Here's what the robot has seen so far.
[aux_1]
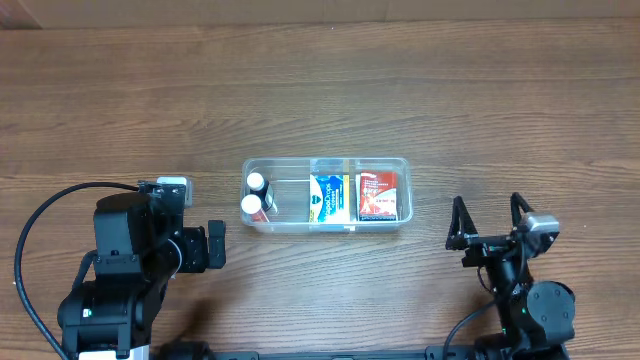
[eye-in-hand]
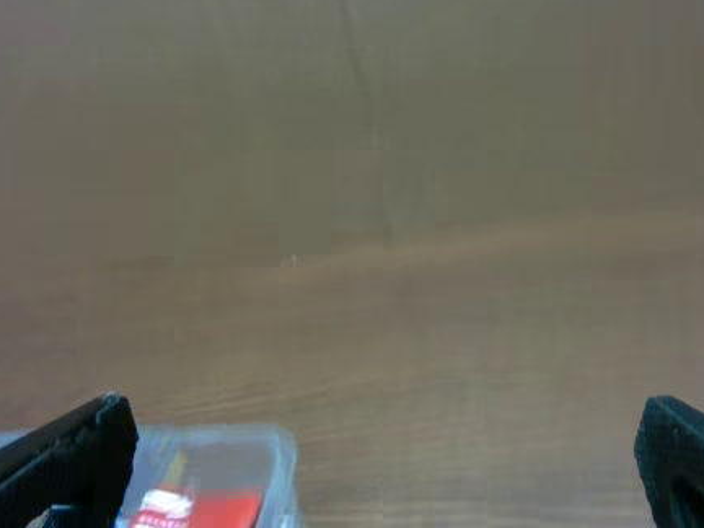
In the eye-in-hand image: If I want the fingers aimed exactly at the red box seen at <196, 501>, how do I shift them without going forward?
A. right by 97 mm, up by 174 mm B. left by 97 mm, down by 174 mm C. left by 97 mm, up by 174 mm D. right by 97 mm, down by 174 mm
B. left by 97 mm, down by 174 mm
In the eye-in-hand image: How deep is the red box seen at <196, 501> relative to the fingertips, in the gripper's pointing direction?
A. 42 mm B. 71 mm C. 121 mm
C. 121 mm
